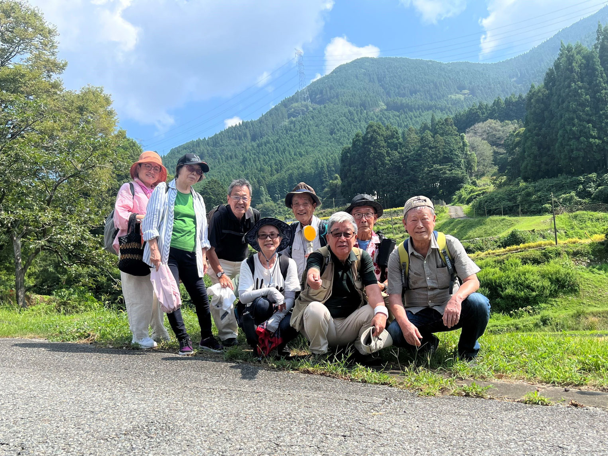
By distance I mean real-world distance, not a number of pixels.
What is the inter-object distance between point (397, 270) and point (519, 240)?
122 ft

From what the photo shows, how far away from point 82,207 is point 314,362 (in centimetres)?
1198

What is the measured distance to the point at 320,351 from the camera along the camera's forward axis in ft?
12.8

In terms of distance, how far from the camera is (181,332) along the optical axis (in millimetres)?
4486

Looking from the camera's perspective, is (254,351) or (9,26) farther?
(9,26)

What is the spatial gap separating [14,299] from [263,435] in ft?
42.4

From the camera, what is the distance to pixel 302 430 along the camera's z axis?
2322 mm

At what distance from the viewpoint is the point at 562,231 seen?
128ft

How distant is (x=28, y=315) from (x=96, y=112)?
26846 mm

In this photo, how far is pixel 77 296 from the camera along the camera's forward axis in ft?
36.9

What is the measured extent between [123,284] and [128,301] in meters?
0.20

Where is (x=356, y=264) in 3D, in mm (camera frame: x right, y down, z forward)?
(461, 318, 3942)

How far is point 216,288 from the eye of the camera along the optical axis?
4728 mm

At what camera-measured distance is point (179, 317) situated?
174 inches

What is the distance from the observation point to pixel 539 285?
2749 cm

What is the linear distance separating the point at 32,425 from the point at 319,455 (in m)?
1.51

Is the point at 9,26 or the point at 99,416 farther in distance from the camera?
the point at 9,26

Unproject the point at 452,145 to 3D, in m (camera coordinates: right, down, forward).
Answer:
(26.30, -14.67, 80.37)

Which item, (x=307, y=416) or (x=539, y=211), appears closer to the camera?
(x=307, y=416)

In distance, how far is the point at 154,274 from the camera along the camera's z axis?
4382mm

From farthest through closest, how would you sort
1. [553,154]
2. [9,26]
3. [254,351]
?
[553,154]
[9,26]
[254,351]

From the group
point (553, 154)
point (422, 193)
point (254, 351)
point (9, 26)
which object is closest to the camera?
point (254, 351)

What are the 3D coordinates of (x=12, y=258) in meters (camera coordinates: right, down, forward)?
(-13.79, 1.45, 20.83)
